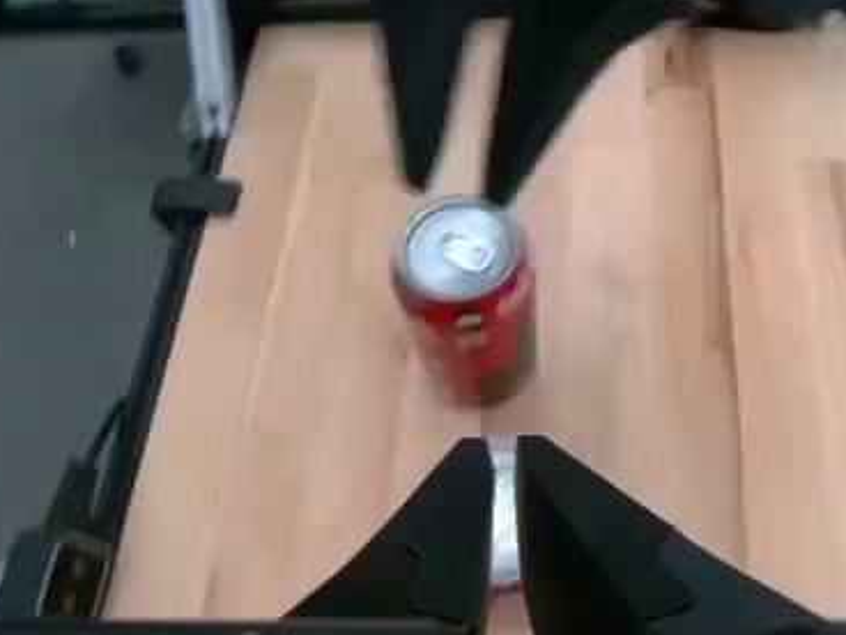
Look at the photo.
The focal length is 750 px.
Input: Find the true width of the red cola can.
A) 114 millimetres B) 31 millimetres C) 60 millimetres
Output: C
